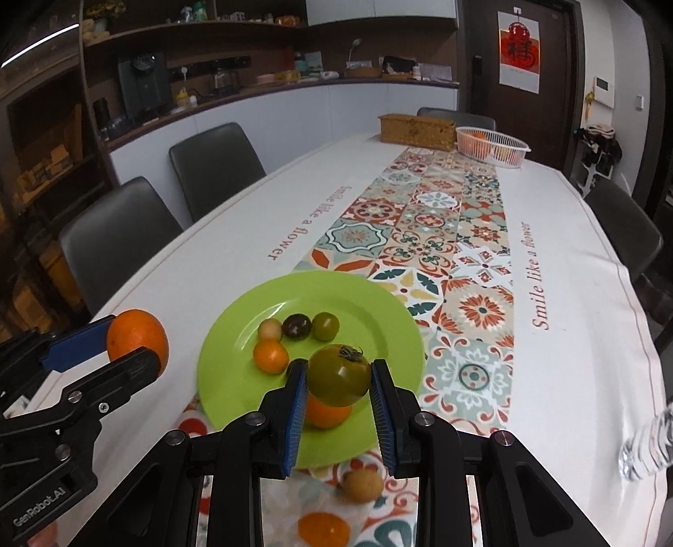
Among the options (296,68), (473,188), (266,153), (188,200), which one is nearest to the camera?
(473,188)

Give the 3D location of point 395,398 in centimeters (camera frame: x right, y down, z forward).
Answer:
(2.1, 4.3, 8.7)

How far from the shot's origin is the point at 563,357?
0.218m

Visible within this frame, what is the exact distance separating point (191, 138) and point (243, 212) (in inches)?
24.94

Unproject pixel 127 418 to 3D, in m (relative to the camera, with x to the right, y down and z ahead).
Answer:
(-0.234, 0.155, 0.204)

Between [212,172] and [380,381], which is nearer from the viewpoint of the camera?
[380,381]

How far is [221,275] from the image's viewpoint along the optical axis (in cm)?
37.6

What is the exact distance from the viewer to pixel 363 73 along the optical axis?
1.579 m

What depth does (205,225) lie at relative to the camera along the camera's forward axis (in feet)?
1.685

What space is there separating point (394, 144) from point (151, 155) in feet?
2.850

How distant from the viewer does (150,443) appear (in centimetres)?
18.6

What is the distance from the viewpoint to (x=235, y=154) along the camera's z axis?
1.003m

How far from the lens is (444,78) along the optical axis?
145.5 cm

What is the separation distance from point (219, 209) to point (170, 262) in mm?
186

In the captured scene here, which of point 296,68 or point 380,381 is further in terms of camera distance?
point 296,68

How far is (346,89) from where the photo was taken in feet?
5.271

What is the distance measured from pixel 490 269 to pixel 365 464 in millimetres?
298
